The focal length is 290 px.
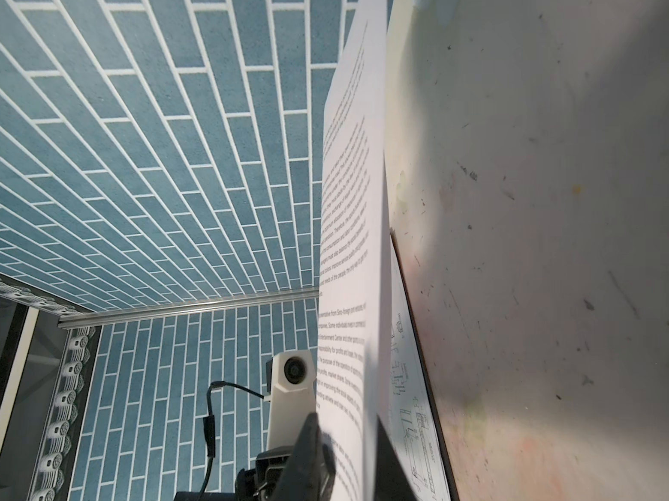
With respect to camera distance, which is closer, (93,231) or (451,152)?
(451,152)

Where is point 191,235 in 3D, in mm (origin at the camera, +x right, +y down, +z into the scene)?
(-327, -31, 663)

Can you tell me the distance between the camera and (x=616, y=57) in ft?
0.349

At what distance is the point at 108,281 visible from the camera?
785 mm

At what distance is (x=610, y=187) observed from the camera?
11.1 centimetres

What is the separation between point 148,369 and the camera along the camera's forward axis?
92.3 cm

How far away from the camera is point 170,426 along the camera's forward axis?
862 mm

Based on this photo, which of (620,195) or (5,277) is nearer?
(620,195)

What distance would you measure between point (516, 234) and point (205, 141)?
446 mm

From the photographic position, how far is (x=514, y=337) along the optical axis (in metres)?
0.167

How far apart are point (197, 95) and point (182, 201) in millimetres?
231

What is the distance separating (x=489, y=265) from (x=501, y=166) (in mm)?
57

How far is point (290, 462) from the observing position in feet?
0.231

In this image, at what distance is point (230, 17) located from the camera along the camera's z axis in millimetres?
322

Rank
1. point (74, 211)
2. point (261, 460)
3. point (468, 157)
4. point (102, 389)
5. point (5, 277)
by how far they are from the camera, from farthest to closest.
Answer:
point (102, 389) → point (5, 277) → point (74, 211) → point (468, 157) → point (261, 460)

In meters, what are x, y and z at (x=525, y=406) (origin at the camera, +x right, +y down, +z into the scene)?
(0.109, 0.083, 0.161)

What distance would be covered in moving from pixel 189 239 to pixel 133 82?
0.369 metres
